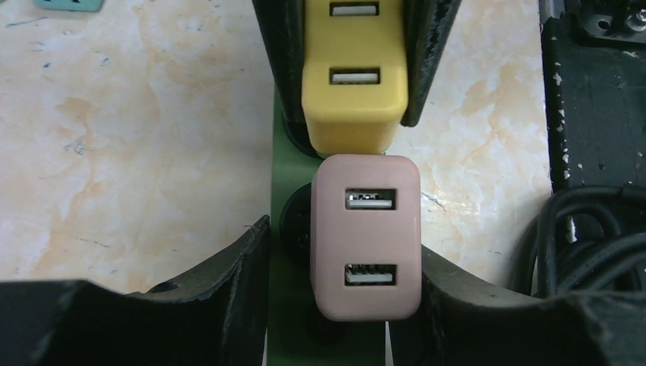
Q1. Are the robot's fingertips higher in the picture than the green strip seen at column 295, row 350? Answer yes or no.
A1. Yes.

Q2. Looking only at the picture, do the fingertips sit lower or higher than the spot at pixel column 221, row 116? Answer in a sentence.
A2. In the picture, the fingertips appear lower than the spot at pixel column 221, row 116.

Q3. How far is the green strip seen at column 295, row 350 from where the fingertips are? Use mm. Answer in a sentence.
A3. The green strip seen at column 295, row 350 sits 53 mm from the gripper's fingertips.

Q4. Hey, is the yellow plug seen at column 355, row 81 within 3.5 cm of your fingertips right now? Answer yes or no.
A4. No.

